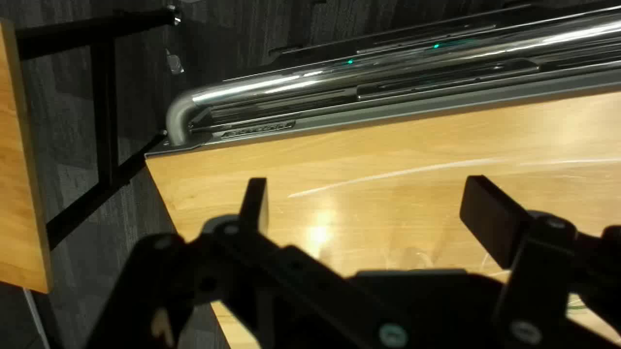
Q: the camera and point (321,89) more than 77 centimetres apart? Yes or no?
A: No
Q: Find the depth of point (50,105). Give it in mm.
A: 1489
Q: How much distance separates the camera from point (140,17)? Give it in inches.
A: 39.1
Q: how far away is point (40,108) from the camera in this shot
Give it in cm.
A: 150.4
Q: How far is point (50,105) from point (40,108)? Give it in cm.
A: 5.9
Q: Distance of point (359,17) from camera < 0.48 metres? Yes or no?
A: No
